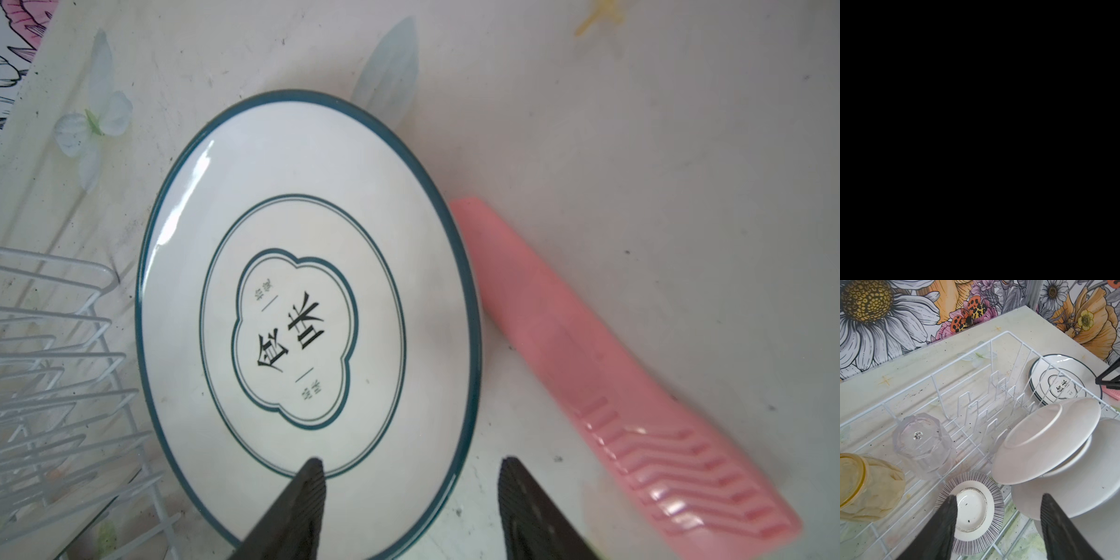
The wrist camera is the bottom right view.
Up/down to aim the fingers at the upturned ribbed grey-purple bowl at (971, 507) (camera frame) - down
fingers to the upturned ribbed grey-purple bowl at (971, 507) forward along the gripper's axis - 7.8 centimetres
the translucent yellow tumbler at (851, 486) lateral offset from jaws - 16.9 centimetres left
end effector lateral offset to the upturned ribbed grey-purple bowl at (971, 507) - 3.8 centimetres left
